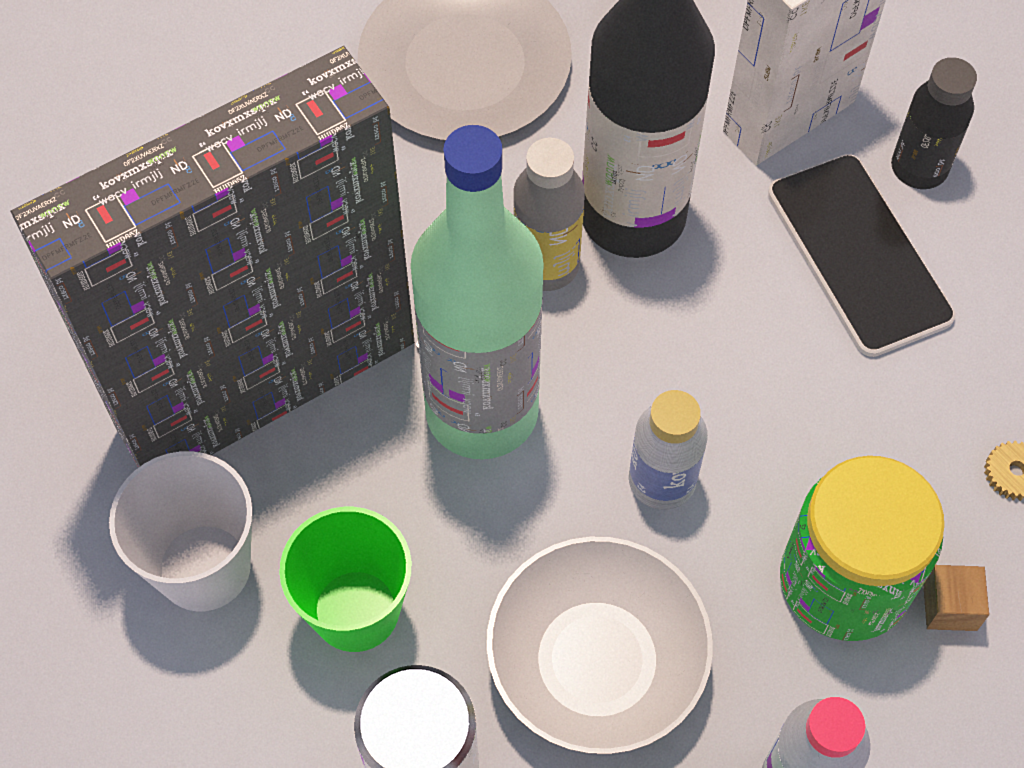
For this photo, is the plate at pixel (465,62) or the bowl at pixel (599,645) closer to the camera? Answer in a sentence.
It's the bowl.
Say the depth of the jar at pixel (862,548). Give it in mm. No need to be exact. Tell me briefly.
971 mm or so.
Is the camera more than 2800 mm away from the phone at pixel (861,255)? Reply YES or NO.
NO
